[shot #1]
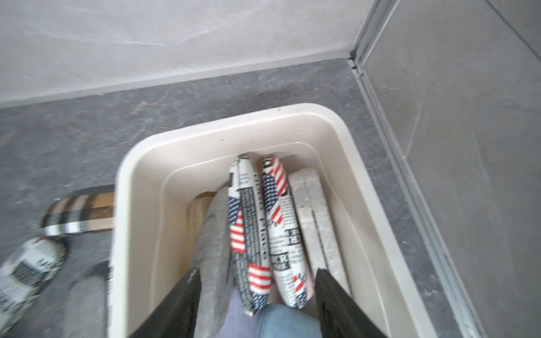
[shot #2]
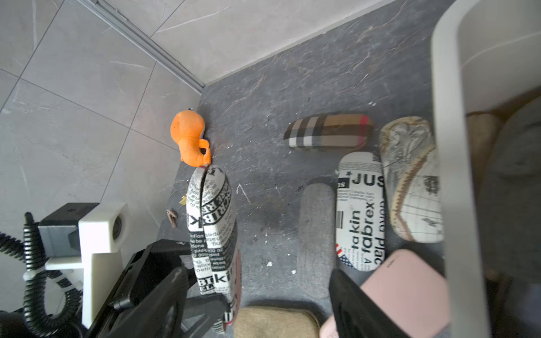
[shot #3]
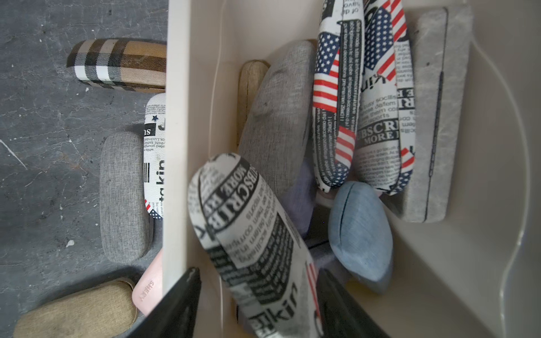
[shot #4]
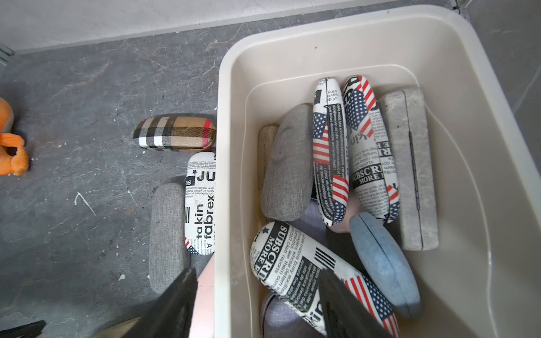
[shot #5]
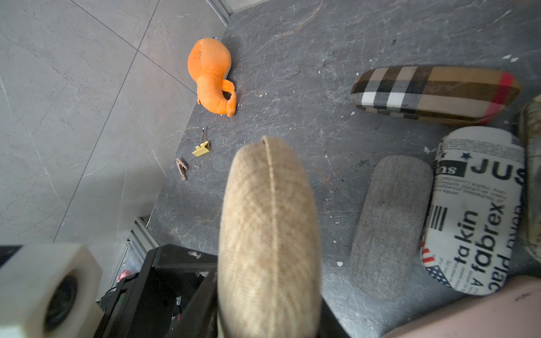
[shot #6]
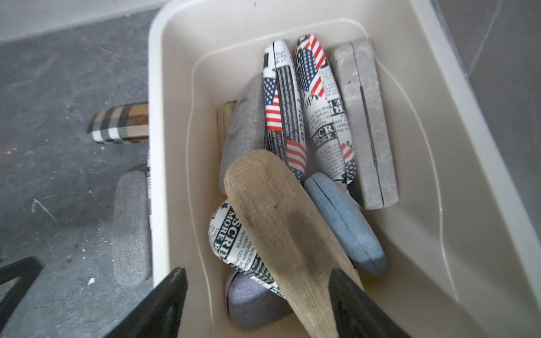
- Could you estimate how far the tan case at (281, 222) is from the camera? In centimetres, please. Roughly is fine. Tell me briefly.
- 14 cm or so.
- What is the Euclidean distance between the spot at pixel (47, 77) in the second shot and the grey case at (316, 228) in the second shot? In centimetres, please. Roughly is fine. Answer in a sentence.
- My estimate is 76 cm.
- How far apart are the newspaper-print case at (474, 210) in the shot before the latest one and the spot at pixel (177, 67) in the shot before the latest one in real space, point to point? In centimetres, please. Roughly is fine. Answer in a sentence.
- It's about 73 cm.
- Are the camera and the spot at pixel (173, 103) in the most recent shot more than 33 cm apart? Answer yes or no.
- no
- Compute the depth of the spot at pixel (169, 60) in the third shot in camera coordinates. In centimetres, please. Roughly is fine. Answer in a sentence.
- It's about 10 cm away.
